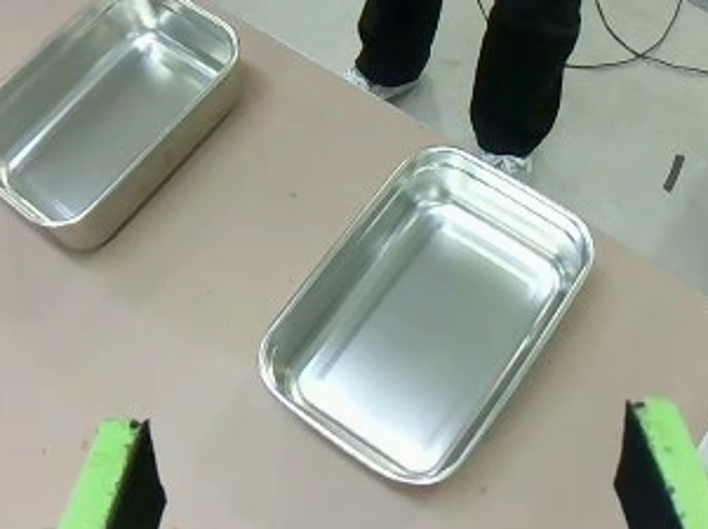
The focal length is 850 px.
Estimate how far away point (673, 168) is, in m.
1.579
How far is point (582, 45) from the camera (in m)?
1.734
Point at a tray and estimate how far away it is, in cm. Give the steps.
Location: (415, 332)
Endpoints: (339, 243), (522, 380)
Apparent span = sqrt((522 - 339)^2 + (380 - 243)^2) = 229 px
Physical span: about 13.0 cm
Depth = focal length * physical span / apparent span = 850 * 13.0 / 229 = 48.3 cm
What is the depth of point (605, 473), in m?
0.464
